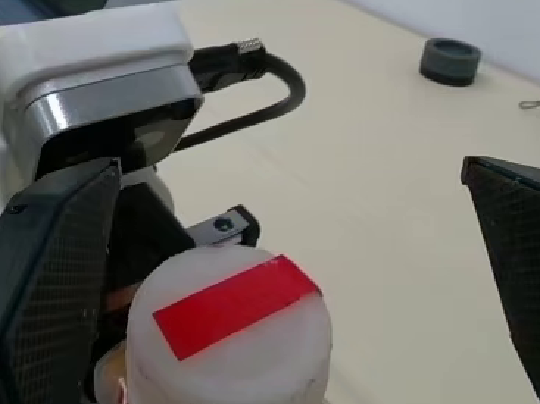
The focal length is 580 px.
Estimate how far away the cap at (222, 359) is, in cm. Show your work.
Physical span ≈ 3.7 cm
Edges: (127, 359), (328, 359)
Apparent span = 328 − 127 = 201 px
Distance from the camera = focal length × physical span / apparent span = 580 × 3.7 / 201 = 10.7 cm
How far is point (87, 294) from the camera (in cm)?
8.5
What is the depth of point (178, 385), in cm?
10.0
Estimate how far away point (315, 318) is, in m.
0.112
